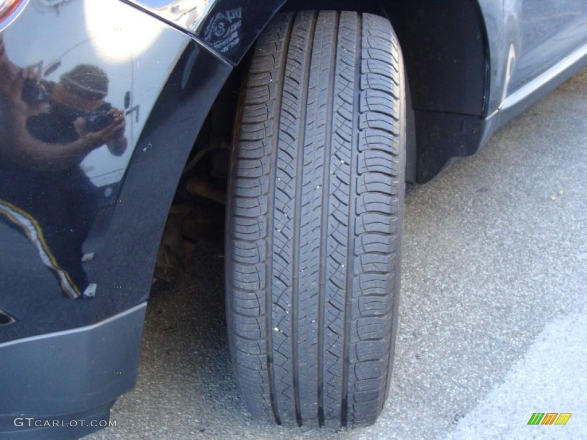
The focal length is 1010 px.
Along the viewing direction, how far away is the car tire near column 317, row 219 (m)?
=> 1.38 m
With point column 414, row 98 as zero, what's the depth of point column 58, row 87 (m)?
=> -0.74 m
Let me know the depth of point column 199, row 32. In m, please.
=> 1.21 m
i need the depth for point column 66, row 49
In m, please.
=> 1.15 m
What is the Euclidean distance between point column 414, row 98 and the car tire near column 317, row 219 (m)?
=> 0.59 m
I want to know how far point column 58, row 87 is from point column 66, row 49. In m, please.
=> 0.04 m
